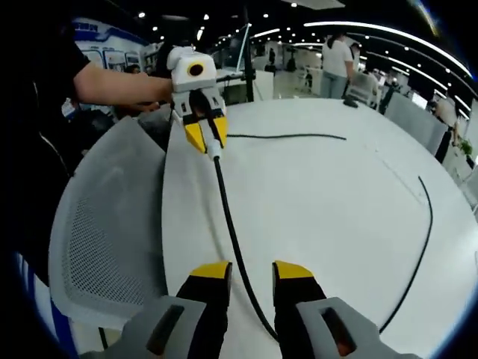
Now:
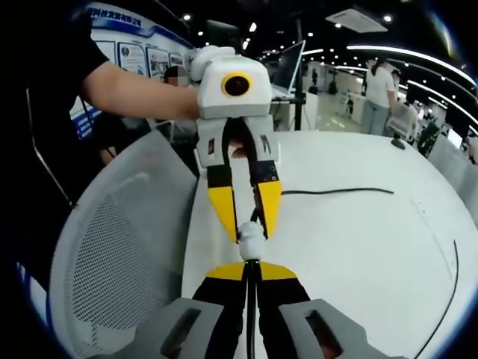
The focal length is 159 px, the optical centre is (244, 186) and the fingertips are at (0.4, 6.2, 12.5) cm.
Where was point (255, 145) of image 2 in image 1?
[209, 102]
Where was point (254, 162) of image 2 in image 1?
[209, 111]
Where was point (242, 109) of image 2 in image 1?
[200, 83]
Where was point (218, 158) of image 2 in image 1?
[188, 111]
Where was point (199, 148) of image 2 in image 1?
[176, 108]
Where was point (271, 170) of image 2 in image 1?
[219, 112]
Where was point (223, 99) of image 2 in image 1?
[189, 78]
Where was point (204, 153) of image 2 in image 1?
[179, 110]
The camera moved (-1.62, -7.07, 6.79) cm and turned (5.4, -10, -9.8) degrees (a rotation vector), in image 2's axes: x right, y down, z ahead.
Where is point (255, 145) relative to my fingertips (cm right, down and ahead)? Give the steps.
In image 1: (209, 102)
Lens distortion: too large to triangulate
Depth: about 15.7 cm
Right of the camera = (x - centre x) * depth / focal length = (255 - 244) * 15.7 / 159 = 1.1 cm
Down from the camera = (y - centre y) * depth / focal length = (145 - 186) * 15.7 / 159 = -4.0 cm
Offset = (right, down, depth) - fingertips = (1.1, -4.0, 15.7) - (0.4, 6.2, 12.5) = (0.7, -10.2, 3.2) cm
Between the fingers? no
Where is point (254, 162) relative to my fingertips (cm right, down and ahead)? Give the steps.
In image 1: (209, 111)
Lens distortion: too large to triangulate
Depth: about 14.9 cm
Right of the camera = (x - centre x) * depth / focal length = (254 - 244) * 14.9 / 159 = 0.9 cm
Down from the camera = (y - centre y) * depth / focal length = (162 - 186) * 14.9 / 159 = -2.2 cm
Offset = (right, down, depth) - fingertips = (0.9, -2.2, 14.9) - (0.4, 6.2, 12.5) = (0.5, -8.4, 2.4) cm
Between the fingers? no
